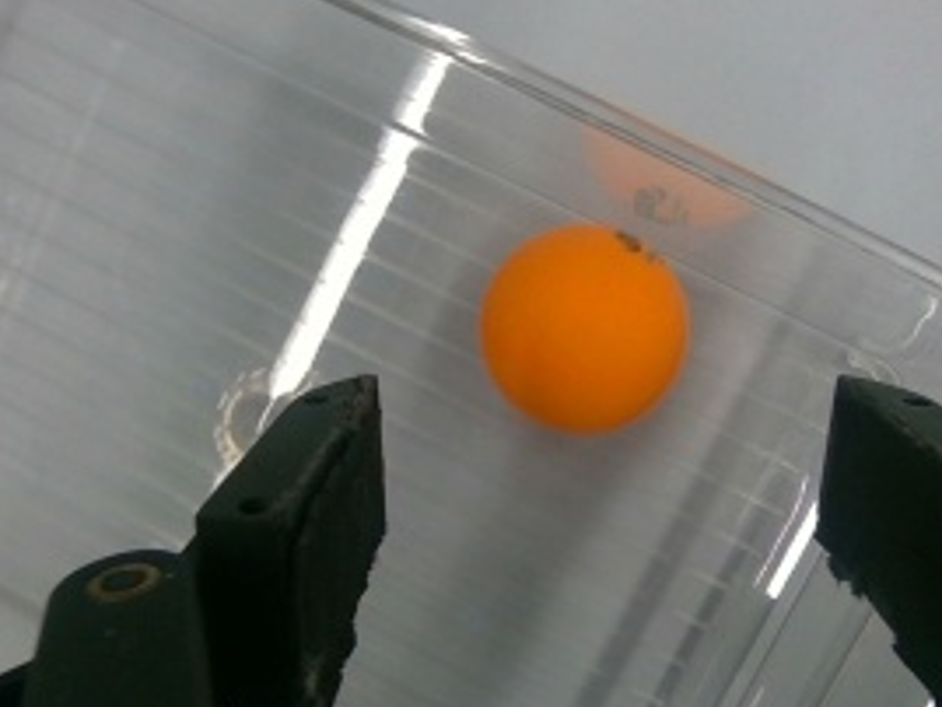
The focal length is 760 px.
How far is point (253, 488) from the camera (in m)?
0.073
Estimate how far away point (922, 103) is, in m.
0.168
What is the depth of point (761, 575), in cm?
17.7
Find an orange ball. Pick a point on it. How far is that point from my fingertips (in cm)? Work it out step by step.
Where the fingertips would meet: at (604, 432), depth ≈ 11.4 cm
Orange ball: at (586, 302), depth ≈ 13.6 cm
Forward = object depth − fingertip depth = 13.6 − 11.4 = 2.2 cm
Right of the fingertips ≈ -0.1 cm
Down from the fingertips ≈ -2.2 cm
Straight-line distance = √(forward² + right² + down²) = √(2.2² + (-0.1)² + (-2.2)²) = 3.1 cm
